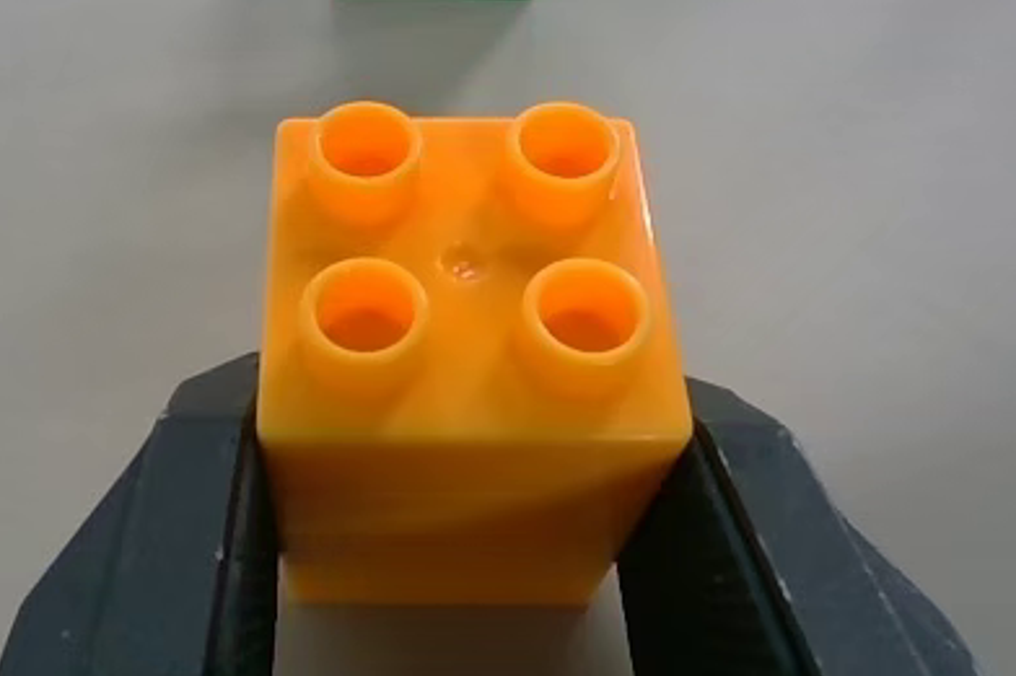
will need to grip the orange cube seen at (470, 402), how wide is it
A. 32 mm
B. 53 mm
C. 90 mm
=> A.
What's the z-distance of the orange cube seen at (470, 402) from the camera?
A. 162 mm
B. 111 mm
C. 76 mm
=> C.
